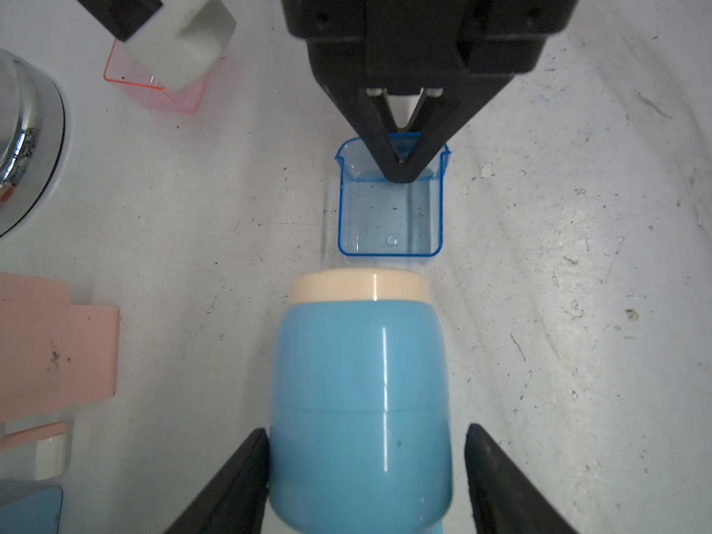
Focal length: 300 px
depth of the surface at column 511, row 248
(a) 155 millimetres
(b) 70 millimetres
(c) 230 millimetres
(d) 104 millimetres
(a) 155 millimetres
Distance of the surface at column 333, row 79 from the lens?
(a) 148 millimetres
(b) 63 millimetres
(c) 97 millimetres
(c) 97 millimetres
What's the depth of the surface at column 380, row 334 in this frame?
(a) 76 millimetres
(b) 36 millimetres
(a) 76 millimetres
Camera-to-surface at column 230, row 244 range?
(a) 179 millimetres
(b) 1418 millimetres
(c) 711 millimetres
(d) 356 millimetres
(a) 179 millimetres
